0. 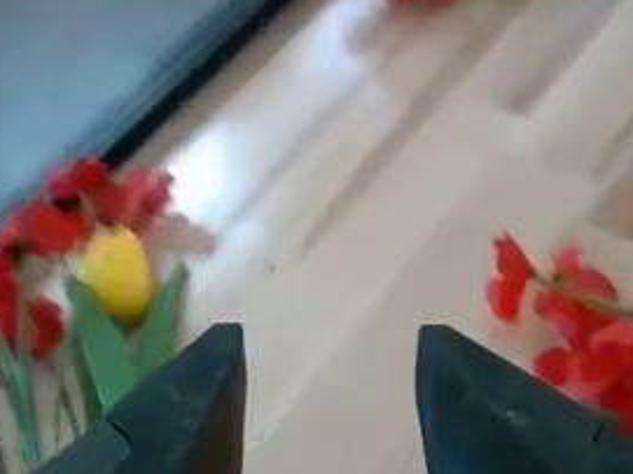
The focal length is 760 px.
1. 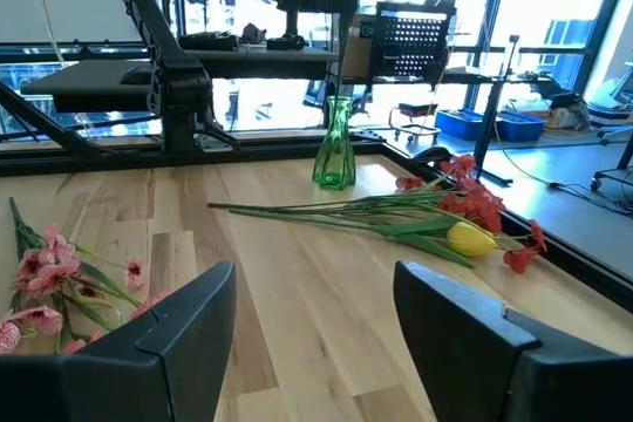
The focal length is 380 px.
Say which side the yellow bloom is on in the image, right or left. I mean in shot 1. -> right
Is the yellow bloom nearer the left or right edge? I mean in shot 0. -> left
